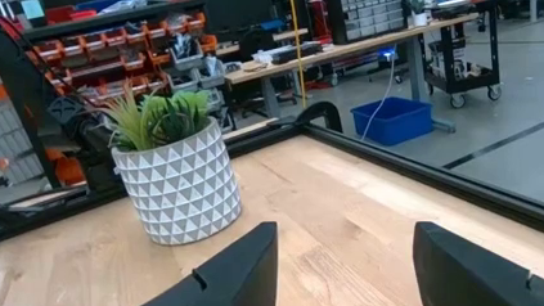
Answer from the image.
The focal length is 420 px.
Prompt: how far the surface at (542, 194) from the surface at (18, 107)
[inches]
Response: 105.2 inches

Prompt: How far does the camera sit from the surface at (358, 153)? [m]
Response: 0.633 metres

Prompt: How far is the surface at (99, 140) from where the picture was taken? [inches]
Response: 26.6 inches

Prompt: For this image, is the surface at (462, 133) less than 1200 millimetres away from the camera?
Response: nope

